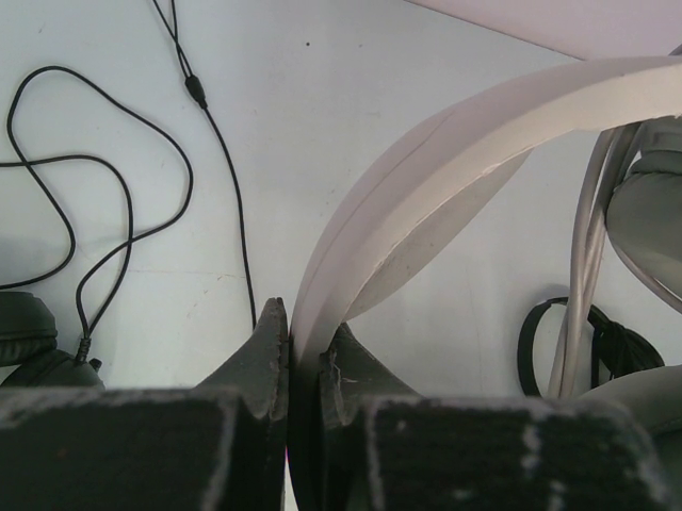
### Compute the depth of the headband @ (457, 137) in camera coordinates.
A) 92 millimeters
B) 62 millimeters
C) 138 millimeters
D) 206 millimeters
A) 92 millimeters

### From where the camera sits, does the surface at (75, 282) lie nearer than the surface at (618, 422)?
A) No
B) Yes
A) No

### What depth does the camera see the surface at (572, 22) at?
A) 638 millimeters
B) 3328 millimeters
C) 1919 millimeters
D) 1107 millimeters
A) 638 millimeters

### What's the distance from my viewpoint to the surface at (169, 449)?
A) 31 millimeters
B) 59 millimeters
A) 31 millimeters

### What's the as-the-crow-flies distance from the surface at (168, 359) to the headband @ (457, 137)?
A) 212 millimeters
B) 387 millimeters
B) 387 millimeters

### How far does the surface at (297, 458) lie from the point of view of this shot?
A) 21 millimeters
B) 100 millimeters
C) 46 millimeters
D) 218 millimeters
B) 100 millimeters

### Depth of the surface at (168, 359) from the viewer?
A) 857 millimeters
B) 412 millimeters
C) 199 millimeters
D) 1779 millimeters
B) 412 millimeters

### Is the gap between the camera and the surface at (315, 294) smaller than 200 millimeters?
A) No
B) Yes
B) Yes

